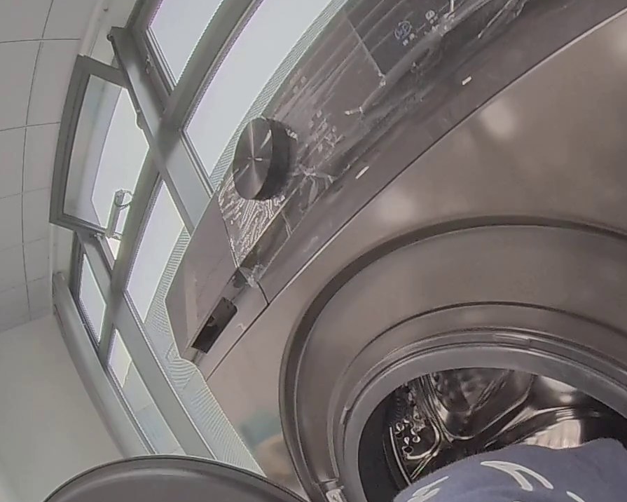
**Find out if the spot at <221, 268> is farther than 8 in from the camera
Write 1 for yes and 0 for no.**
1

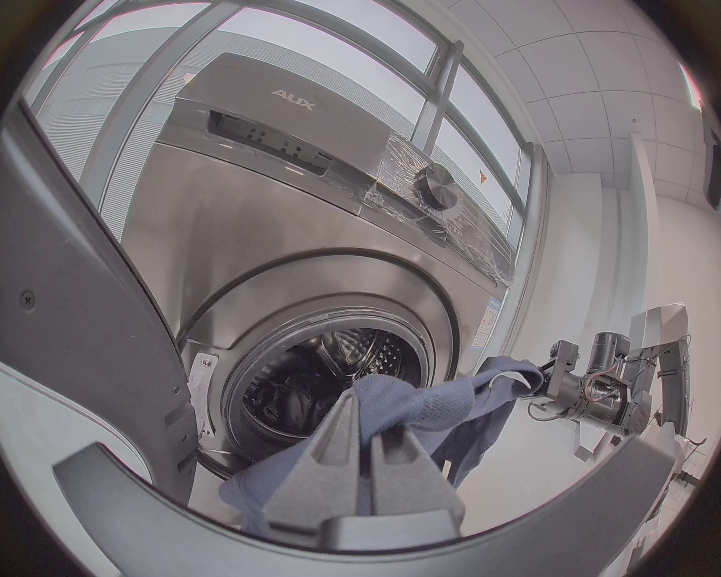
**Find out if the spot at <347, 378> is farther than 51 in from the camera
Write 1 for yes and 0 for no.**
0

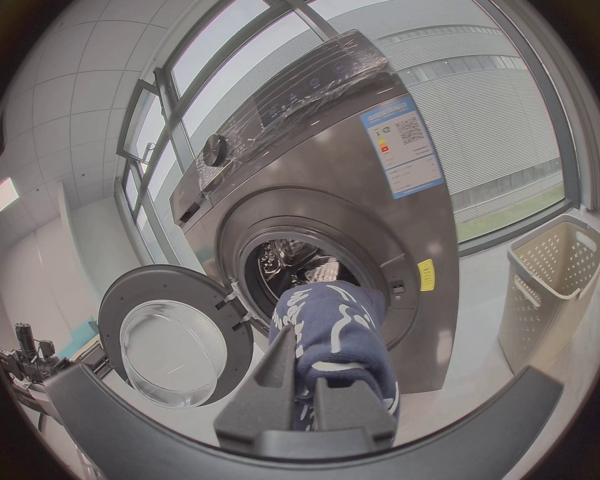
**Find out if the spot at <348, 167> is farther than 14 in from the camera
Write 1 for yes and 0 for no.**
0

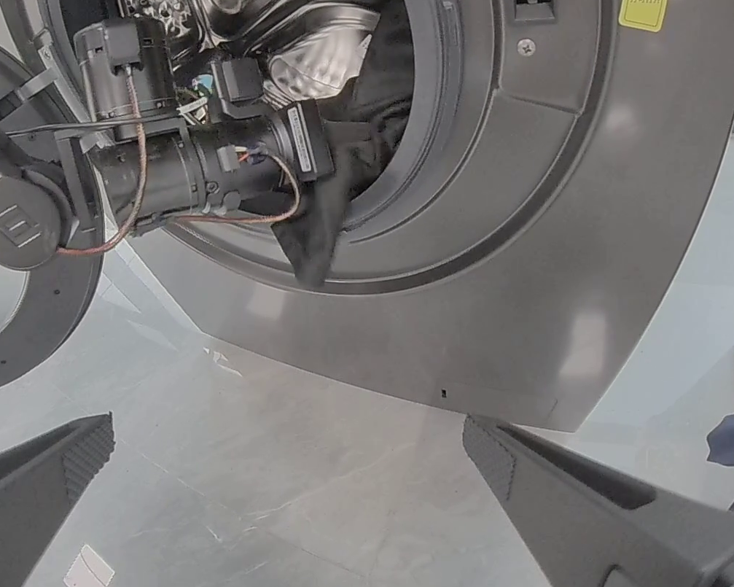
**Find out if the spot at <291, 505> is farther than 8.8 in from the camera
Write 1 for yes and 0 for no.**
1

